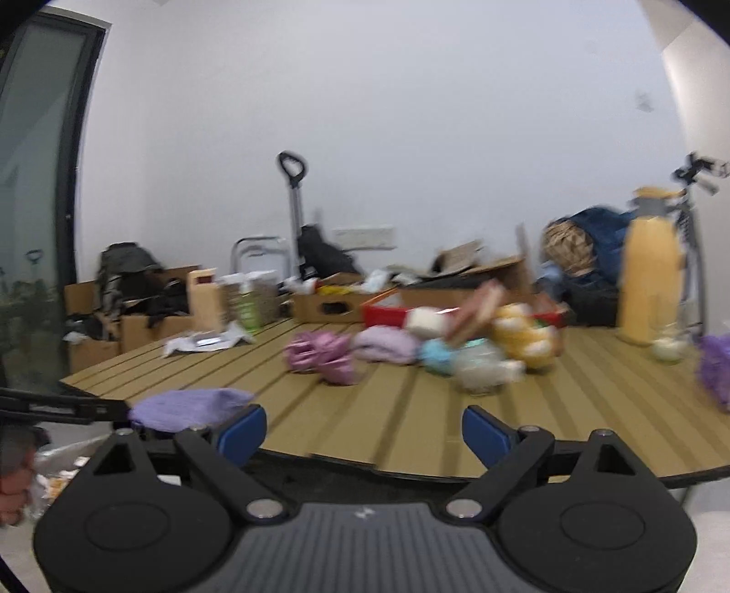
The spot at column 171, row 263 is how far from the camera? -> about 1606mm
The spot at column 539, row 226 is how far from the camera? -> about 1116mm
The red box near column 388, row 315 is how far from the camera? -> about 554mm
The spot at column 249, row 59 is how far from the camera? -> about 1232mm
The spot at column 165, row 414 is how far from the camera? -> about 300mm
